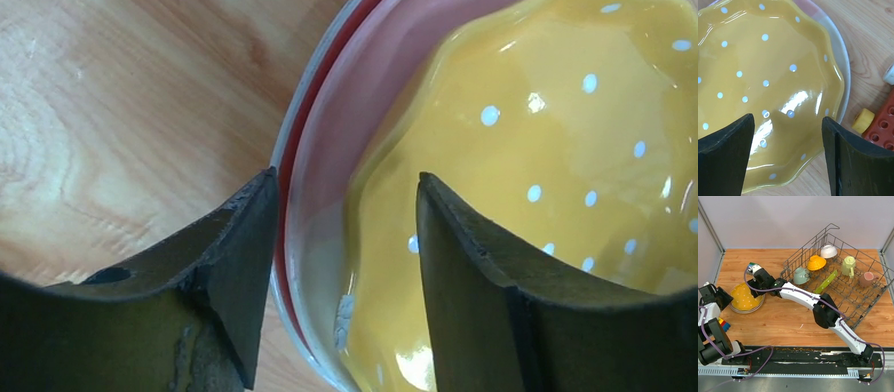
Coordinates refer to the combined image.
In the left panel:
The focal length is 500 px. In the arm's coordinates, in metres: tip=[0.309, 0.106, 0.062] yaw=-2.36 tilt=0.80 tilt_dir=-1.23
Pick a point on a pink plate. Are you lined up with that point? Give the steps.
Pink plate: at (396, 18)
Going straight down, the gripper lands at: (347, 182)
Offset right in the picture ≈ 0.015 m
Offset up in the picture ≈ 0.049 m
Picture right, in the arm's axes = (cos(yaw), sin(yaw)) = (cos(-2.36), sin(-2.36)) = (-0.710, -0.704)
Picture up, in the arm's axes = (-sin(yaw), cos(yaw)) = (0.704, -0.710)
Move = offset right * picture right + offset up * picture up = 0.015 * (-0.710, -0.704) + 0.049 * (0.704, -0.710) = (0.024, -0.045) m
New position = tip + move = (0.309, 0.106) + (0.024, -0.045) = (0.333, 0.061) m
Distance to move = sqrt(0.024^2 + (-0.045)^2) = 0.051 m
Lined up (within 0.02 m)? 0.051 >= 0.02, so no
